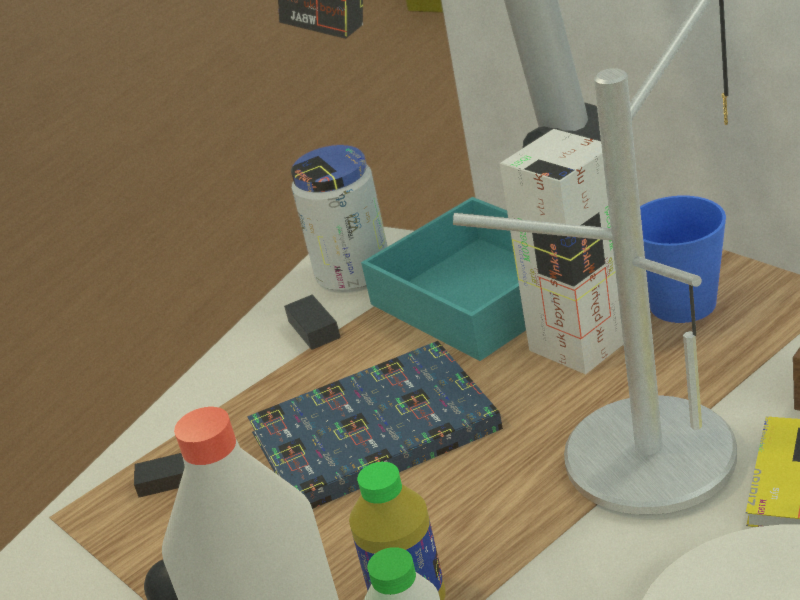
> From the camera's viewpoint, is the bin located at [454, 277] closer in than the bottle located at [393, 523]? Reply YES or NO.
NO
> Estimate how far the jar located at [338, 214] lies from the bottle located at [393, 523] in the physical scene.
Approximately 47.2 cm
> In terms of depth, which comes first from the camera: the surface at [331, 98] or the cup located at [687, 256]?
The cup located at [687, 256]
